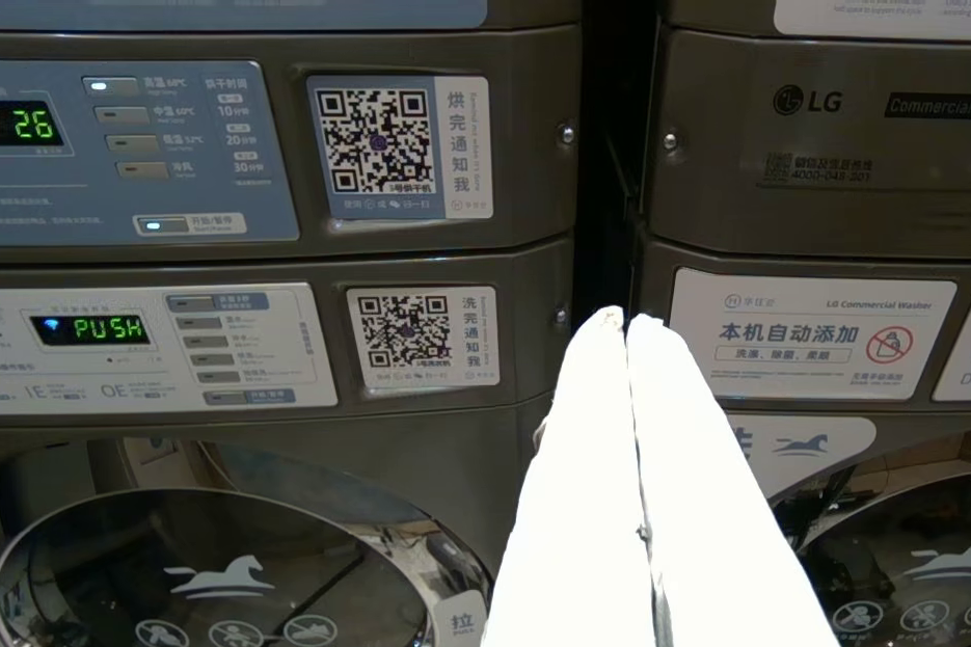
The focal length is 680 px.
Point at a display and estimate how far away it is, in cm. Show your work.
Position in the image: (98, 328)
Endpoints: (37, 331), (146, 329)
Span in the image = sqrt((146 - 37)^2 + (331 - 329)^2) = 109 px
Actual span: about 7.2 cm
Depth = focal length * actual span / span in the image = 680 * 7.2 / 109 = 44.9 cm
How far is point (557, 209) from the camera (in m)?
0.445
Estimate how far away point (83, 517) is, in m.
0.588
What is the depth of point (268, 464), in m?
0.549
